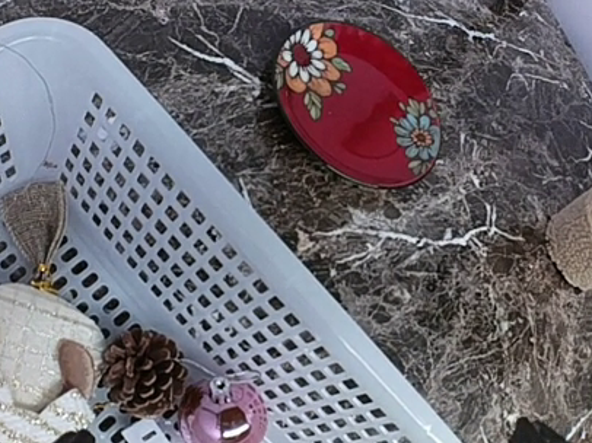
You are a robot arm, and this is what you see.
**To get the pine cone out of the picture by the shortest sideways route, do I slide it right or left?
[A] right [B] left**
[B] left

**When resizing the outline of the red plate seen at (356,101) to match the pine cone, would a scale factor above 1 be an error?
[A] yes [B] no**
[A] yes

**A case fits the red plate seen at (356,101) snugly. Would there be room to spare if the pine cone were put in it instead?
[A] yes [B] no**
[A] yes

